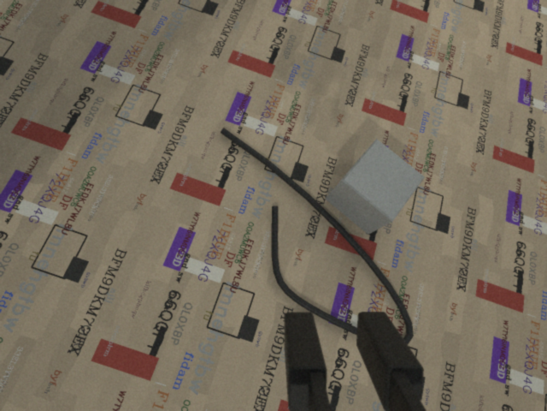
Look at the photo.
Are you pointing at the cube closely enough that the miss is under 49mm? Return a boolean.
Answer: False
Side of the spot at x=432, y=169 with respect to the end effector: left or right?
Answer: Right.
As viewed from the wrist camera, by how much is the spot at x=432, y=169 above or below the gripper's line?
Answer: 36mm up.
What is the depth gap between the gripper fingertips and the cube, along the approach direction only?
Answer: 187mm.
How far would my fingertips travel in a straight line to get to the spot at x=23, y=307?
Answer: 291mm.
